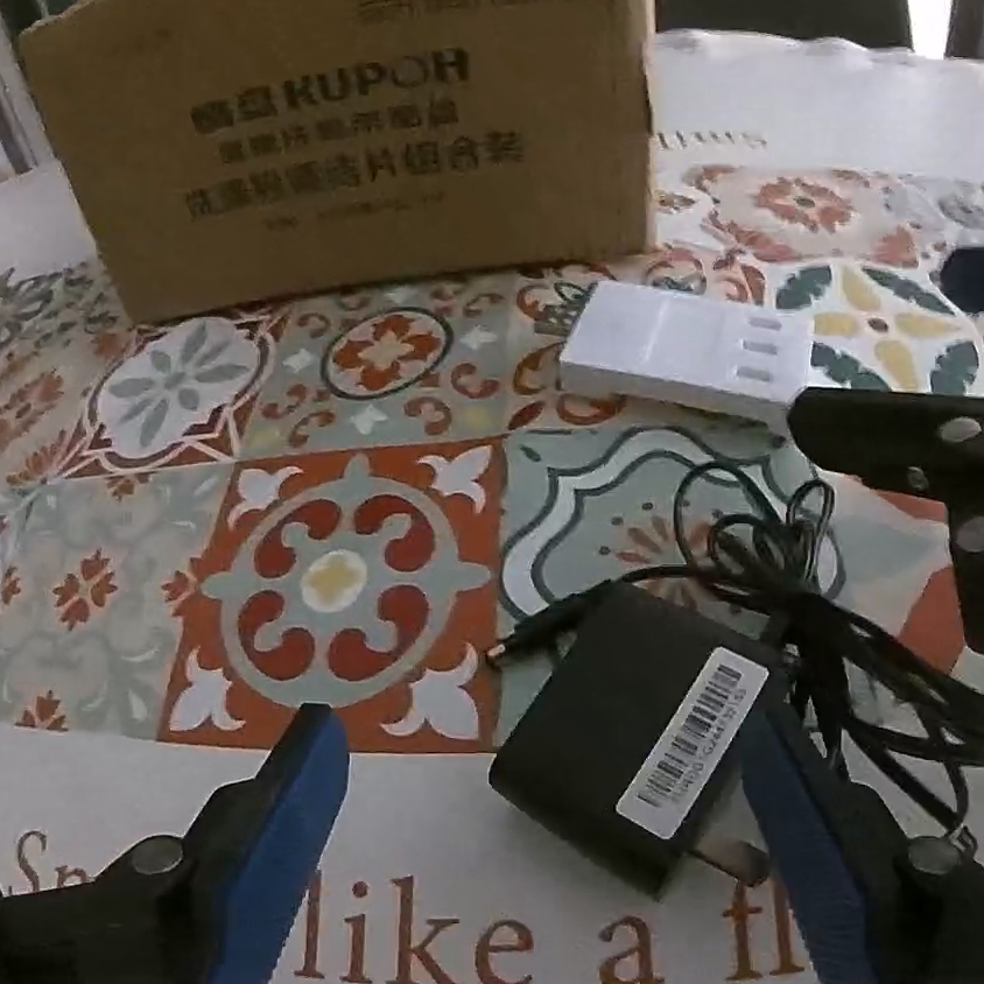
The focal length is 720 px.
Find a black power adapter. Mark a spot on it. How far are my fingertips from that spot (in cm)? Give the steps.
Where the fingertips would meet: pixel (543, 718), depth ~ 13.1 cm
Black power adapter: pixel (620, 757), depth ~ 12.6 cm
Forward = object depth - fingertip depth = 12.6 - 13.1 = -0.5 cm
Right of the fingertips ~ 1.4 cm
Down from the fingertips ~ 0.6 cm
Straight-line distance = sqrt(forward**2 + right**2 + down**2) = sqrt((-0.5)**2 + 1.4**2 + 0.6**2) = 1.6 cm
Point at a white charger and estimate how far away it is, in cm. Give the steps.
Location: (640, 341)
Edge pixels: (571, 333), (810, 375)
Size in the image = sqrt((810 - 571)**2 + (375 - 333)**2) = 243 px
Actual size ~ 7.4 cm
Distance = focal length * actual size / size in the image = 720 * 7.4 / 243 = 21.9 cm
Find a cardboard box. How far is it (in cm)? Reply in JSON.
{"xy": [413, 83], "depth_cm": 20.4}
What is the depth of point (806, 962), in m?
0.12
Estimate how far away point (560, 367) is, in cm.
21.2
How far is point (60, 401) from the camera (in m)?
0.26
